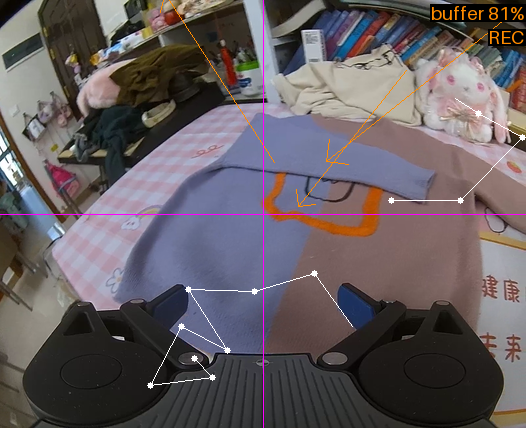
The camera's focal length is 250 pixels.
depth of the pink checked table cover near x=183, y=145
0.495 metres

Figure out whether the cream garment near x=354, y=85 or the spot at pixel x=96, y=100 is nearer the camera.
The cream garment near x=354, y=85

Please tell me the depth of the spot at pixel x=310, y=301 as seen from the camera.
0.194 metres

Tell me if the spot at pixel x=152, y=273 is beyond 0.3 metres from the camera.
No

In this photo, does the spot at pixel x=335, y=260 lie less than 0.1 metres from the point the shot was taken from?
No

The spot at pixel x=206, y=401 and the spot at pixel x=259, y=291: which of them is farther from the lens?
The spot at pixel x=259, y=291

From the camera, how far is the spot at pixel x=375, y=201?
0.260 metres

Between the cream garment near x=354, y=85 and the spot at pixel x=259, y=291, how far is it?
0.461 metres

